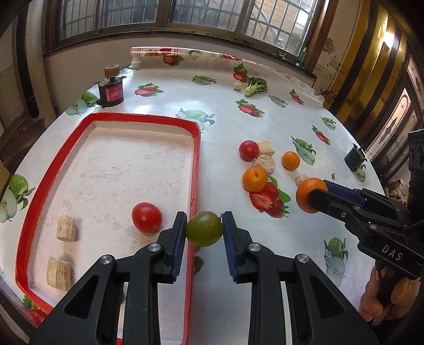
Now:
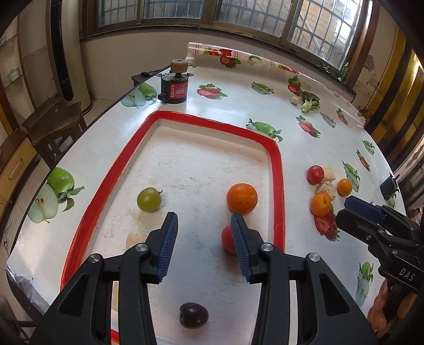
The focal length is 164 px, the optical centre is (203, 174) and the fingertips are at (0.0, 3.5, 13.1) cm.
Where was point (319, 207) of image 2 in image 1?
[251, 182]
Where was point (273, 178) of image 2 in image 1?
[193, 158]
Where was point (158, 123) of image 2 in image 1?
[93, 125]
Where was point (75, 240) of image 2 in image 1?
[23, 230]
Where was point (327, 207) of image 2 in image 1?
[262, 180]
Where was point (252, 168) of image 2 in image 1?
[173, 152]
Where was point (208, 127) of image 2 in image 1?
[133, 121]
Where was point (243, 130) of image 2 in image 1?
[165, 118]
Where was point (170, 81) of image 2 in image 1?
[104, 86]
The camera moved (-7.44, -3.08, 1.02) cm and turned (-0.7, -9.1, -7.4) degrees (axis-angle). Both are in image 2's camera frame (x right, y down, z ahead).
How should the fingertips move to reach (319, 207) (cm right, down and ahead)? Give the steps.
In image 1: (251, 182)
Lens distortion: too large to triangulate
Estimated depth ≈ 18.9 cm
Right of the camera ≈ 16.7 cm
Down from the camera ≈ 4.9 cm
From the fingertips = (right, down, depth) − fingertips = (16.7, 4.9, 18.9) − (0.0, 3.5, 13.1) = (16.7, 1.4, 5.8) cm
Between the fingers? no
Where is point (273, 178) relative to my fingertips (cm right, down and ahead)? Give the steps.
In image 1: (193, 158)
Lens distortion: too large to triangulate
Estimated depth ≈ 21.9 cm
Right of the camera ≈ 10.0 cm
Down from the camera ≈ 0.7 cm
From the fingertips = (right, down, depth) − fingertips = (10.0, 0.7, 21.9) − (0.0, 3.5, 13.1) = (10.0, -2.8, 8.8) cm
Between the fingers? no
